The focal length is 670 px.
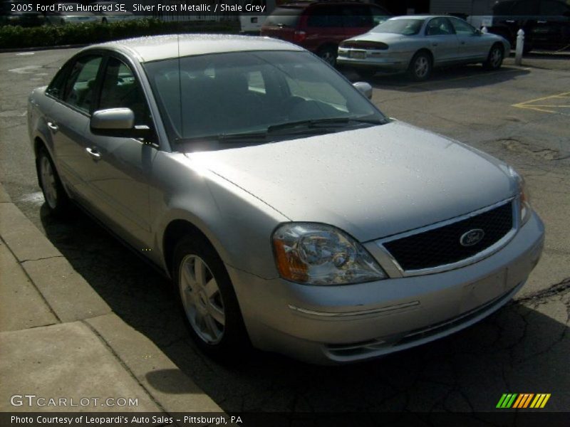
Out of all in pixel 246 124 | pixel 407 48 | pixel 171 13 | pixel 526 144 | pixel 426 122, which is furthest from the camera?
pixel 171 13

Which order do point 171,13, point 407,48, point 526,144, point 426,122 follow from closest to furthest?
point 526,144, point 426,122, point 407,48, point 171,13

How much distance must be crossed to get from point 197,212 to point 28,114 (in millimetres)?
3786

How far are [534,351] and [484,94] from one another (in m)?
9.74

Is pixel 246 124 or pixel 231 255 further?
pixel 246 124

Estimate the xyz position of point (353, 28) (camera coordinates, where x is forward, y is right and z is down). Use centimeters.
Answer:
(1686, 172, -466)

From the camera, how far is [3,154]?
8.71 m

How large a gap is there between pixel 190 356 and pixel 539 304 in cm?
221

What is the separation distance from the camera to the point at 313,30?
52.7 feet

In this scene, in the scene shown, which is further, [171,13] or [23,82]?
[171,13]

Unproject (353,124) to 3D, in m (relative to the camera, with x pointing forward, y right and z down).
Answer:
(4.45, 0.45, -0.60)

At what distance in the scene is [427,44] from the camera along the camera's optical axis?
1468 cm

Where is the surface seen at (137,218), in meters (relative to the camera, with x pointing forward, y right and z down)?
(4.20, -0.93, 0.03)

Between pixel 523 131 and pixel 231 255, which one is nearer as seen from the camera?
pixel 231 255

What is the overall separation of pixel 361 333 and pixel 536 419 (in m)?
0.95

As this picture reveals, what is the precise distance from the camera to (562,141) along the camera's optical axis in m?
8.62

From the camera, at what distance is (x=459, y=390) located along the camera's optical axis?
3377 millimetres

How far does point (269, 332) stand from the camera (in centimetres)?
318

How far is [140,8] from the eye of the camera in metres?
36.2

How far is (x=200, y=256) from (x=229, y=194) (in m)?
0.37

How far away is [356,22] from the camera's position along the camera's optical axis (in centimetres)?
1705

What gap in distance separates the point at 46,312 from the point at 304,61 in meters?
2.52

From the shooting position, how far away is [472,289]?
10.6 feet
